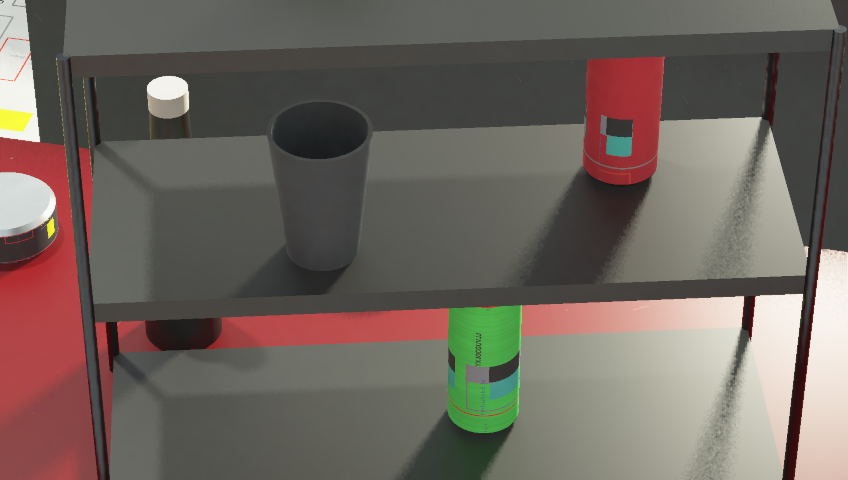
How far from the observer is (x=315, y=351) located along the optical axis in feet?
6.927

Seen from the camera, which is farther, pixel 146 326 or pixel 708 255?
pixel 146 326

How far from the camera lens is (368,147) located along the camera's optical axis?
1819 mm

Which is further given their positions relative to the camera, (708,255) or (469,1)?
(708,255)

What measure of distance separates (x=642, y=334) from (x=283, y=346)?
27.8 cm

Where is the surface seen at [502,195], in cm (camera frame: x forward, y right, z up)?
(193.6, 5.5, 3.1)

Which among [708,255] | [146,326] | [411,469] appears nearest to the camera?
[708,255]

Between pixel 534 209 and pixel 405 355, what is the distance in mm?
234

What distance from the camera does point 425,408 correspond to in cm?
206.0

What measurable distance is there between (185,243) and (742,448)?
0.448 m

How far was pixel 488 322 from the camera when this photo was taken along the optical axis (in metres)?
1.965

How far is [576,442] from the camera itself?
6.663 feet

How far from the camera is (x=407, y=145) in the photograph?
6.503ft

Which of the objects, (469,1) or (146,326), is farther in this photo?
(146,326)

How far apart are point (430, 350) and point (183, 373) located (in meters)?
0.190

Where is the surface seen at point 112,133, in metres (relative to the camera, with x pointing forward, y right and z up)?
(2.589, -0.294, 0.100)

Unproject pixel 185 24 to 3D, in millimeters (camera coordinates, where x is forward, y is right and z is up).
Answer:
(1745, -152, 137)

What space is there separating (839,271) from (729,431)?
237 mm

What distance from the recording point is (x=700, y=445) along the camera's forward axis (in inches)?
79.87

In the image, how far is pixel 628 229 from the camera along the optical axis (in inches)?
75.02

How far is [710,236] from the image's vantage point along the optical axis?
190.0 centimetres

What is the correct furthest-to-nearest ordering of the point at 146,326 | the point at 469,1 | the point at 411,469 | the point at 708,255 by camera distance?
the point at 146,326
the point at 411,469
the point at 708,255
the point at 469,1

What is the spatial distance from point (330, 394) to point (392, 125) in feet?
1.616
